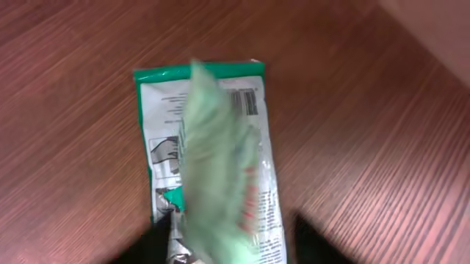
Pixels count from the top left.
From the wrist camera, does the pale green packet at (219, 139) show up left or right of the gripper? Left
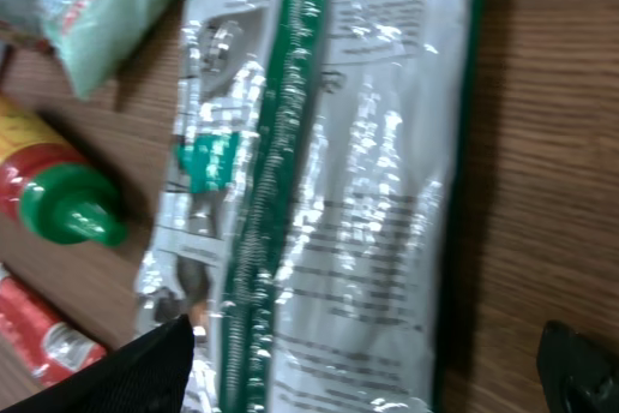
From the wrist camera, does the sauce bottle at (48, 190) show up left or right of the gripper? Left
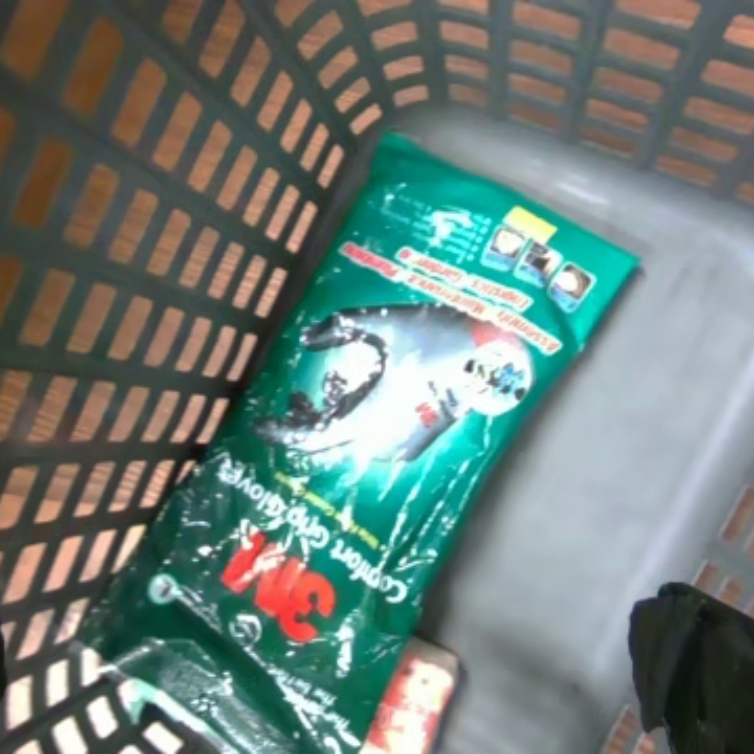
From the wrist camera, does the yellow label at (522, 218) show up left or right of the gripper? Right
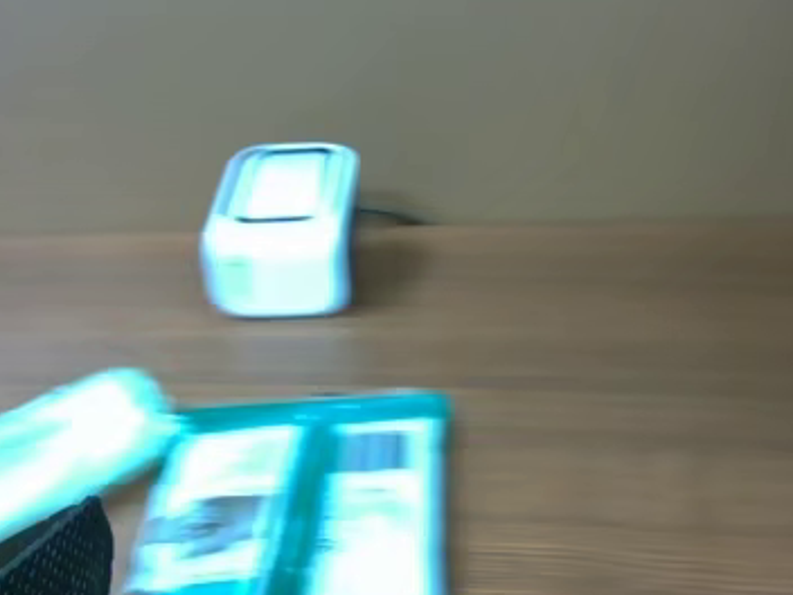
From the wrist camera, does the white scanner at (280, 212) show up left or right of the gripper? Left
